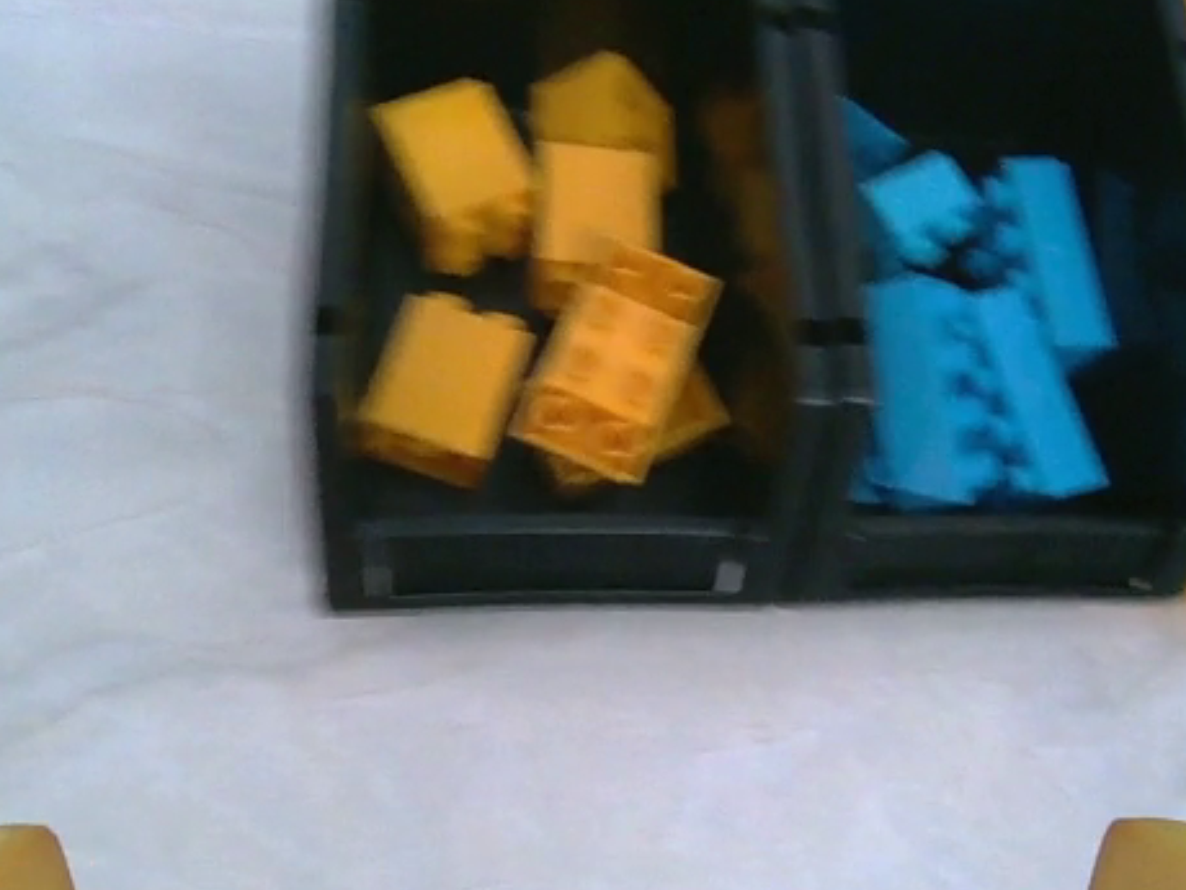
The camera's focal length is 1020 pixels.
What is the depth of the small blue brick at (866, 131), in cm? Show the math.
Physical size ≈ 2.4 cm
Edge pixels: (852, 102), (885, 169)
Apparent size = √((885 - 852)² + (169 - 102)²) = 75 px
Depth = focal length × physical size / apparent size = 1020 × 2.4 / 75 = 32.6 cm
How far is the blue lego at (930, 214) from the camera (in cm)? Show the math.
Physical size ≈ 3.0 cm
Edge pixels: (900, 165), (950, 246)
Apparent size = √((950 - 900)² + (246 - 165)²) = 95 px
Depth = focal length × physical size / apparent size = 1020 × 3.0 / 95 = 32.2 cm
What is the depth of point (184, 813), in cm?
26.2
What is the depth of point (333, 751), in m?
0.271
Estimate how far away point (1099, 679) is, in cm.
30.8
